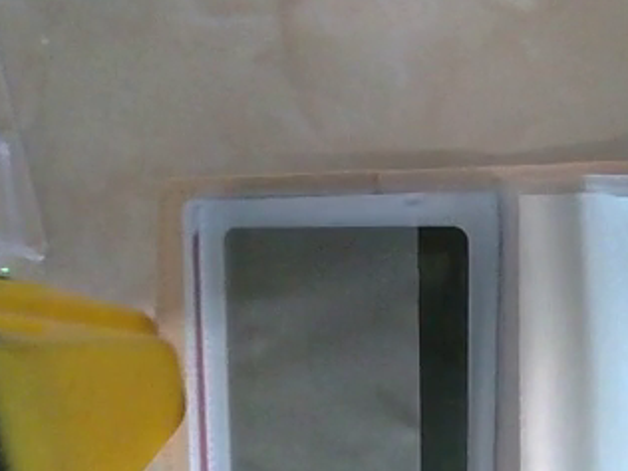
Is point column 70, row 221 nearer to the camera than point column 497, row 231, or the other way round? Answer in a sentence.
That's point column 497, row 231.
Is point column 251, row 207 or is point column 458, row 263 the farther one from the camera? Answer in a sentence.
I'd go with point column 251, row 207.
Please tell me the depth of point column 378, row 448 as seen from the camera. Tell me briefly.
Looks like 0.16 metres.
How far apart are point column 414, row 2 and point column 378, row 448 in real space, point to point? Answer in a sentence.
I'd say 0.09 metres.
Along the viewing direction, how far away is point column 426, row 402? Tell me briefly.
Approximately 0.15 metres.
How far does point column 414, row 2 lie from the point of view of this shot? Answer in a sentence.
It's 0.16 metres away.
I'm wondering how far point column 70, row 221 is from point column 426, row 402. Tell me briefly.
~0.12 metres
